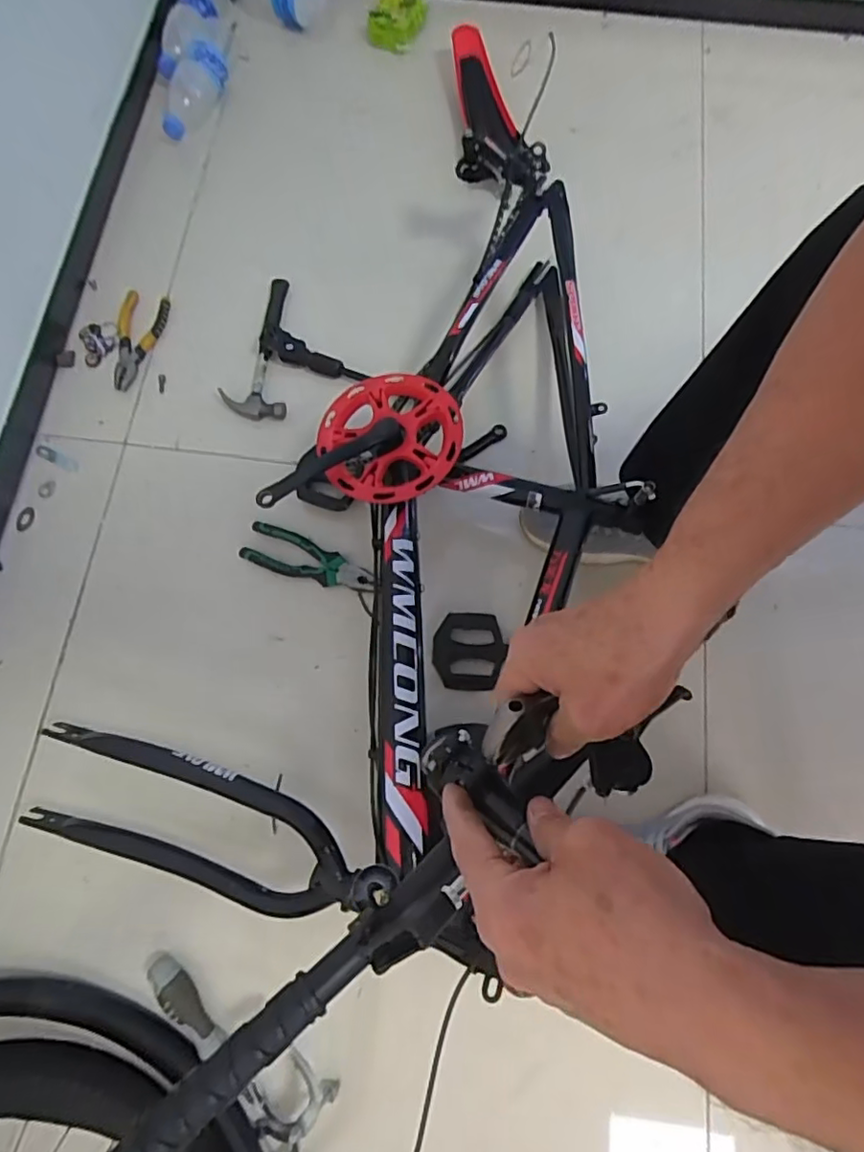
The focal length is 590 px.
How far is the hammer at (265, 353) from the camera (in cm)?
84.6
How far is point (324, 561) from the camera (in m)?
0.757
